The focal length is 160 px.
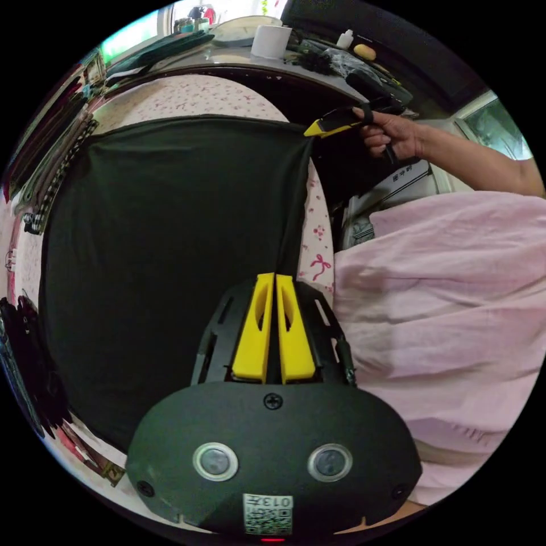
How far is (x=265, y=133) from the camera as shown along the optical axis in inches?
8.90

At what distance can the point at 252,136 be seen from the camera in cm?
21.9
